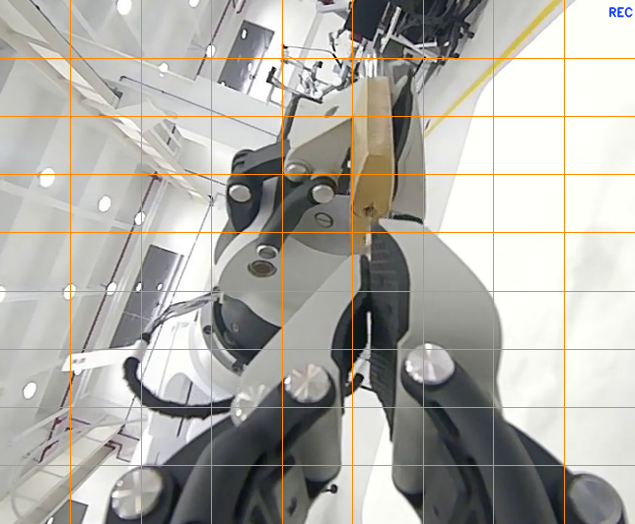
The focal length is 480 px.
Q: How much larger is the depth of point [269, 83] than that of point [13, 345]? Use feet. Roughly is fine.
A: 3
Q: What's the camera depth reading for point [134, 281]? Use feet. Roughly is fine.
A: 21
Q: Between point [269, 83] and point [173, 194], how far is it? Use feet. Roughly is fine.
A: 7
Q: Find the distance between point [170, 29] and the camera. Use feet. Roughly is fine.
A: 18
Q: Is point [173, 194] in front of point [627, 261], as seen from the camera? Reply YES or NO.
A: NO
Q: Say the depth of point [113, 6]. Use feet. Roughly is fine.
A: 15
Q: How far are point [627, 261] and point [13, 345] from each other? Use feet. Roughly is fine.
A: 20
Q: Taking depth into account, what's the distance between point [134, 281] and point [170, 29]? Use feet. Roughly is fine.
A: 11
